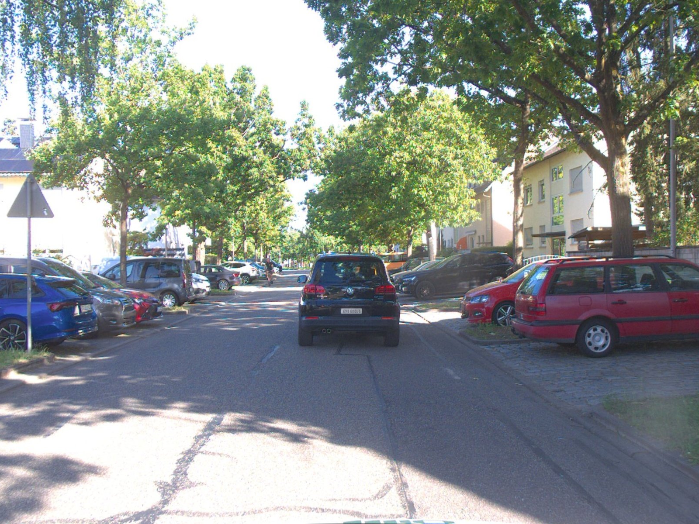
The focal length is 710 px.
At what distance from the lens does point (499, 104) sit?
23.3 m

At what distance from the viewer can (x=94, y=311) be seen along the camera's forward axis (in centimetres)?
1397

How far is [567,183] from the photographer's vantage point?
41.0 m

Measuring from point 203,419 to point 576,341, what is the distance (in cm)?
615

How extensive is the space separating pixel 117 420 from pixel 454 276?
20565mm

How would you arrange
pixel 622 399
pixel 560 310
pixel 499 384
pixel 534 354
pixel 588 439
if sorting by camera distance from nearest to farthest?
pixel 588 439 < pixel 622 399 < pixel 499 384 < pixel 560 310 < pixel 534 354

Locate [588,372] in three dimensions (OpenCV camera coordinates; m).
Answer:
(3.31, 1.46, 9.71)

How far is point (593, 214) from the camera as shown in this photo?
37185mm

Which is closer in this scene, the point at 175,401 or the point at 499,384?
the point at 175,401

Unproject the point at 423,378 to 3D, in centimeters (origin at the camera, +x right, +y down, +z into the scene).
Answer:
(102, 153, 968)

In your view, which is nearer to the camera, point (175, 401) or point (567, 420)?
point (567, 420)

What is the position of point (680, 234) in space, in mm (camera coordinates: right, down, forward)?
(8945, -715, 18893)

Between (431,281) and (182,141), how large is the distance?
10616mm

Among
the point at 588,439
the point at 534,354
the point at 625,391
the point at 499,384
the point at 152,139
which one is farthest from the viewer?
the point at 152,139

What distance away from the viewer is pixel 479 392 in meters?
8.67

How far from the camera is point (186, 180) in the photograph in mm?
23750

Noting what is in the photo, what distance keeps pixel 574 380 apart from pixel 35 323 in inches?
367

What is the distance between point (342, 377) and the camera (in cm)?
980

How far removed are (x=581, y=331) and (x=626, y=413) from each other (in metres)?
3.99

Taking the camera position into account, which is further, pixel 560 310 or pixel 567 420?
pixel 560 310

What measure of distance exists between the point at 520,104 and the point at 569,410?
15731mm

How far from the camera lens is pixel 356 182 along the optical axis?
156 feet

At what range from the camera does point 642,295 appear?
35.6ft
